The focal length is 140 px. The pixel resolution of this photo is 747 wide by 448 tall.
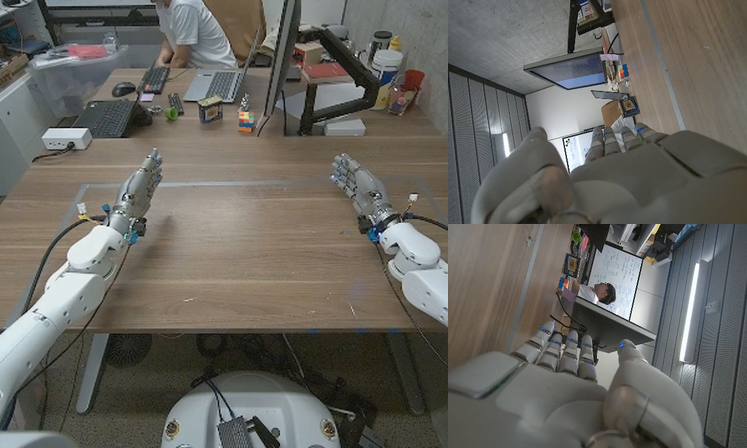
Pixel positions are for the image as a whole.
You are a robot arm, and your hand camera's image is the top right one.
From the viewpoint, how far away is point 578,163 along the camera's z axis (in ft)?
6.844

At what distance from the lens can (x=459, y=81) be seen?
1.320 meters

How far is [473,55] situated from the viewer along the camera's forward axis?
1269mm

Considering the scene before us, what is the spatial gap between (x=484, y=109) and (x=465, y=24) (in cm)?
89.6

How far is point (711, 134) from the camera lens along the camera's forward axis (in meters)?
0.190

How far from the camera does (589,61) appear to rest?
0.651 metres

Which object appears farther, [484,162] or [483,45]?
[484,162]

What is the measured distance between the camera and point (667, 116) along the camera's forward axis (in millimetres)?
306

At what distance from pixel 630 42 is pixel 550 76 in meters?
0.490

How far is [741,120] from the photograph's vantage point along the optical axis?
0.147 meters

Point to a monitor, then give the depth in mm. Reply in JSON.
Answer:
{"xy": [568, 70], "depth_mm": 725}

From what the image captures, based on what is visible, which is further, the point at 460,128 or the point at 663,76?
the point at 460,128

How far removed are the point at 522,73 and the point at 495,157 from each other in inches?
41.93

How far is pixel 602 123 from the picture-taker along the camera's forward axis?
2330 millimetres

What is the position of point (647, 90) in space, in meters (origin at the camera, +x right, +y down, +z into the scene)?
(0.132, -0.052, 0.394)

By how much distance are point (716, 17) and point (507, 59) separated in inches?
71.72

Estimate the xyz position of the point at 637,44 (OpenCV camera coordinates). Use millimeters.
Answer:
(102, -162, 386)

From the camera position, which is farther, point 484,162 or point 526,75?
point 526,75
